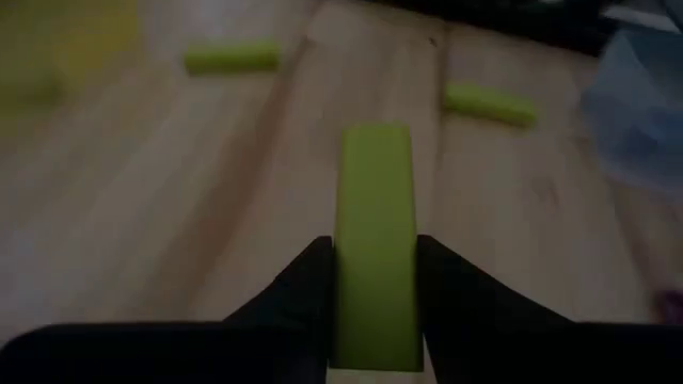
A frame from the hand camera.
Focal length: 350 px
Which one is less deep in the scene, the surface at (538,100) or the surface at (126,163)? The surface at (126,163)
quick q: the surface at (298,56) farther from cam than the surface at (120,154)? Yes
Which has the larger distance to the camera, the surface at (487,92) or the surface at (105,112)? The surface at (487,92)
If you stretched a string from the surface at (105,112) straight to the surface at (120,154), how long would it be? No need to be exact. Approximately 2 in
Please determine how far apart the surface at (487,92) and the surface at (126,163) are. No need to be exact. Approximately 11 in
